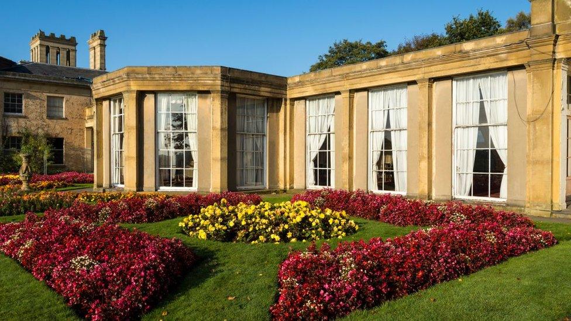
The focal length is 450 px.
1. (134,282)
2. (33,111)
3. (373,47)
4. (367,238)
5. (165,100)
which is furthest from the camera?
(373,47)

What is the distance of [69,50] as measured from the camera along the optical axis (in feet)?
137

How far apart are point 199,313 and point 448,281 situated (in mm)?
3628

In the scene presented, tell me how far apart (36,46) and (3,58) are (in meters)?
9.27

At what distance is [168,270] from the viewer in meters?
6.63

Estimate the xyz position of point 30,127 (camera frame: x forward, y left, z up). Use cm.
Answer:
(3055, 1722, 225)

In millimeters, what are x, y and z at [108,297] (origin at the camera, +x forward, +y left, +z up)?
(5723, 2240, -1740)

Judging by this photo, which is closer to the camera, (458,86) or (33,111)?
(458,86)

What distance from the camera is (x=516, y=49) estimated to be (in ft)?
42.2

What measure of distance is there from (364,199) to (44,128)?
86.6 feet

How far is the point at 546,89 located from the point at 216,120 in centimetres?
1112

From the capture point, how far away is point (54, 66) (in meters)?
35.3

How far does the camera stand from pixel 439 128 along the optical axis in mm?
14969

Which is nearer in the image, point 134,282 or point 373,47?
point 134,282

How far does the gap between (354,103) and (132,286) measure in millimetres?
13130

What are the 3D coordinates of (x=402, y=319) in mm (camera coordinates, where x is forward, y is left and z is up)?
(5344, -1387, -1881)

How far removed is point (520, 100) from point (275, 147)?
32.6ft

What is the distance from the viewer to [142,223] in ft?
37.8

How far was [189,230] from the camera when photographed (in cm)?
995

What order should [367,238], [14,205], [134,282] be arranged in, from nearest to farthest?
[134,282] → [367,238] → [14,205]

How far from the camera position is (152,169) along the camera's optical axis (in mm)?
17734

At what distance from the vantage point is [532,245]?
330 inches

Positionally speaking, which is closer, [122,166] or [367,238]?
[367,238]
